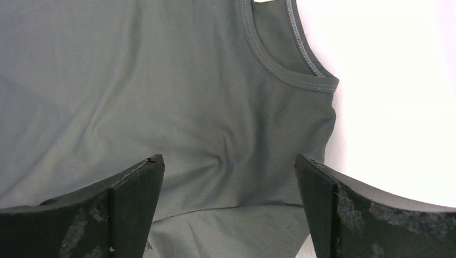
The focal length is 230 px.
Query: What depth does the camera see the collar seen at (280, 70) at?
A) 42.8 cm
B) 22.3 cm
C) 82.1 cm
Result: B
Query: State the lateral offset of the collar seen at (280, 70) with respect to the gripper tips.
A) right by 4.9 cm
B) left by 4.9 cm
Result: A
